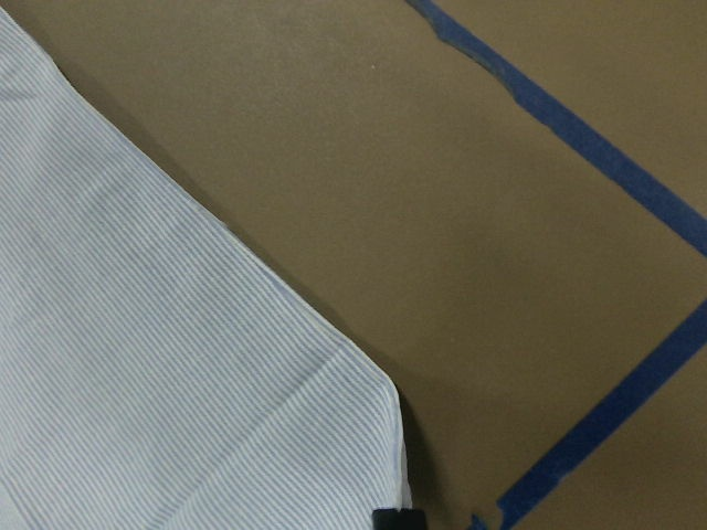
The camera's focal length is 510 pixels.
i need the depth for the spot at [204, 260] around 219 mm
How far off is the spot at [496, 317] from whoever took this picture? around 187 mm
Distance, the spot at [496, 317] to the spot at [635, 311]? around 46 mm
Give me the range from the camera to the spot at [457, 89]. around 198 mm
